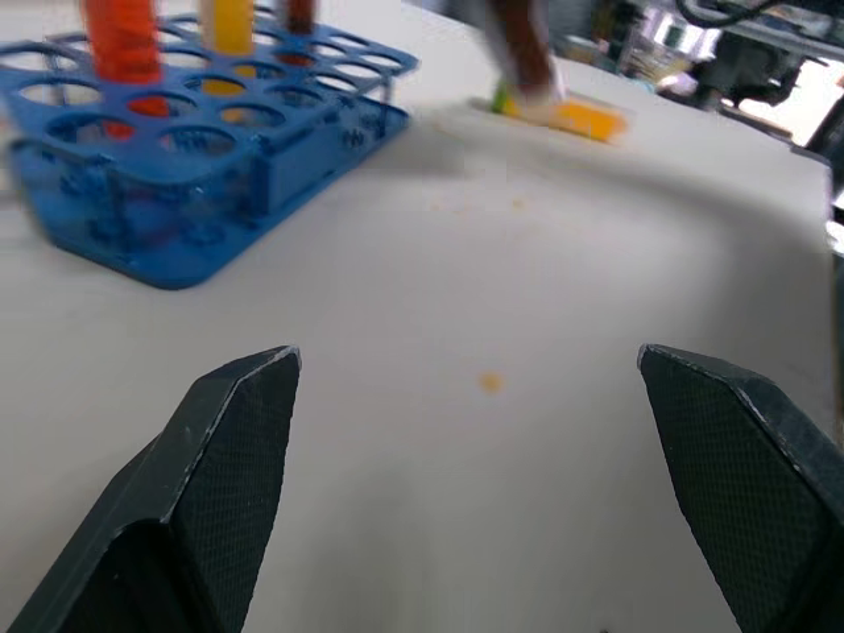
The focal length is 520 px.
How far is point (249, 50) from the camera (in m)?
0.282
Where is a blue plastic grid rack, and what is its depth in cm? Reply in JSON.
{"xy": [282, 128], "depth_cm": 21.8}
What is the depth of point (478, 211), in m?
0.291
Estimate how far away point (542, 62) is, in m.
0.270
